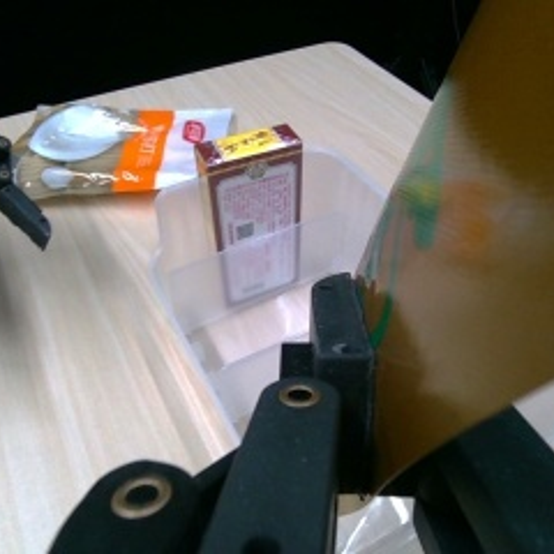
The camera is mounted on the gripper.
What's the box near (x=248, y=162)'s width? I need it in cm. about 5.9 cm
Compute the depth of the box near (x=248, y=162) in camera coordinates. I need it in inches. about 11.2 in
